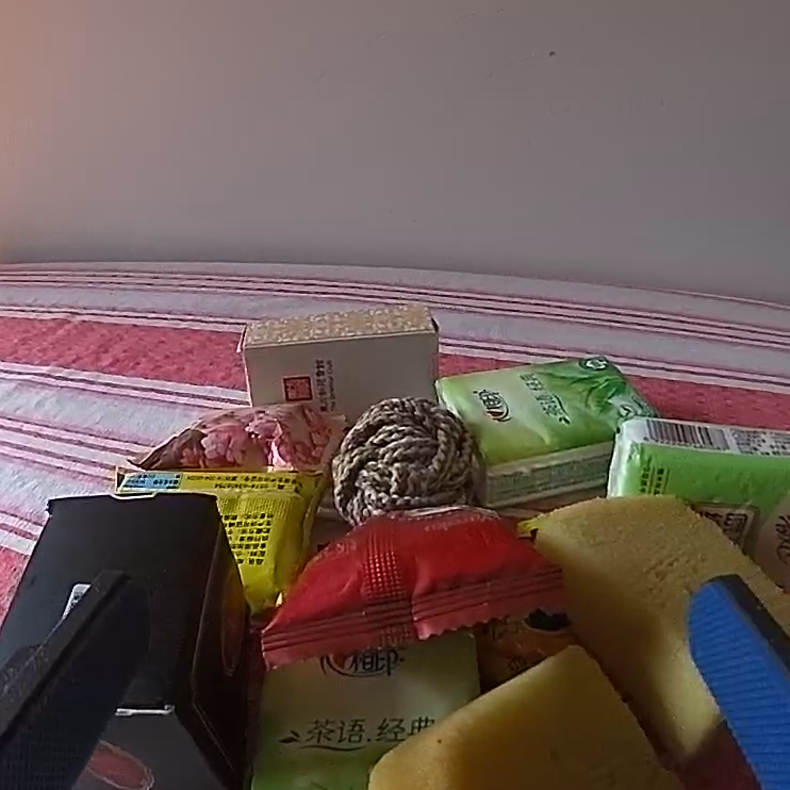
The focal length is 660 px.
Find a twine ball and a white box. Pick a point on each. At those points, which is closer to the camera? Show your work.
Twine ball: at (407, 453), depth ~ 20.0 cm
White box: at (342, 361), depth ~ 25.8 cm
Compare the depths: 20.0 < 25.8
Closer: twine ball
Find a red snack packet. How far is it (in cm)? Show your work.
Location: (407, 577)
Edges: (285, 598), (539, 554)
Size in pixels = sqrt((539 - 285)**2 + (598 - 554)**2) = 258 px
Physical size ~ 5.2 cm
Distance from the camera = focal length * physical size / size in pixels = 660 * 5.2 / 258 = 13.3 cm
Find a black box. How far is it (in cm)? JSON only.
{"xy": [170, 750], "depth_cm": 11.4}
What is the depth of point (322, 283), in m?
0.40
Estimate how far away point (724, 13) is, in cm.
29.3
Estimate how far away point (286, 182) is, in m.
0.41
